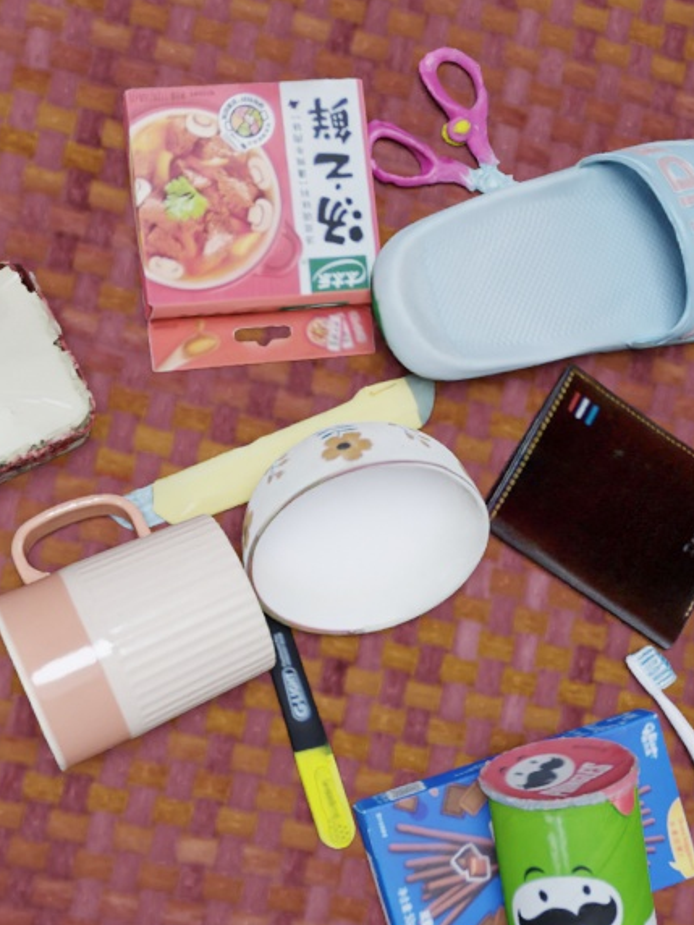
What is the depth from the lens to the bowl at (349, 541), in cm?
69.0
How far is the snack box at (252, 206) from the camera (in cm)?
70.6
